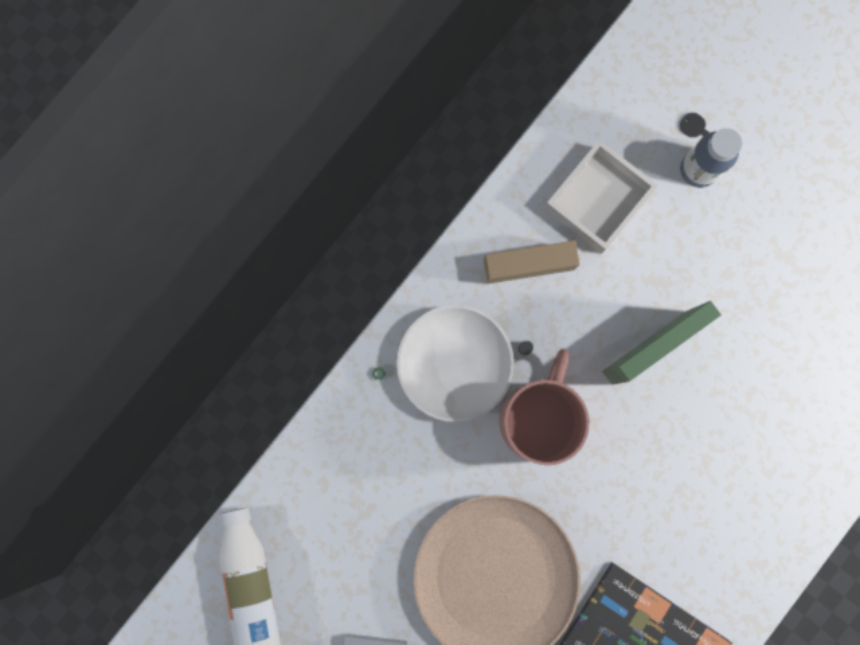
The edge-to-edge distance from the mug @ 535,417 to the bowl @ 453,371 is 0.5 centimeters.
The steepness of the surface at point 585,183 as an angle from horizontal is 1°.
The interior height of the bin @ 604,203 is 2.2 centimeters.
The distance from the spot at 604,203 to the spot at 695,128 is 13.1 centimeters.
